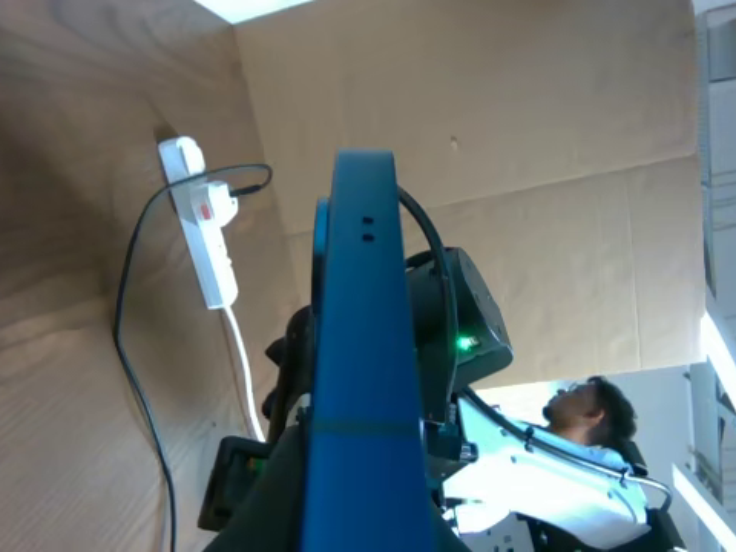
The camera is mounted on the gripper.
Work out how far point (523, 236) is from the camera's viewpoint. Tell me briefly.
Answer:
Looks like 97.2 cm.
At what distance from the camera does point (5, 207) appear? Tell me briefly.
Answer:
Approximately 32.2 cm.
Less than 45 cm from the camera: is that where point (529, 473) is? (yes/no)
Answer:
yes
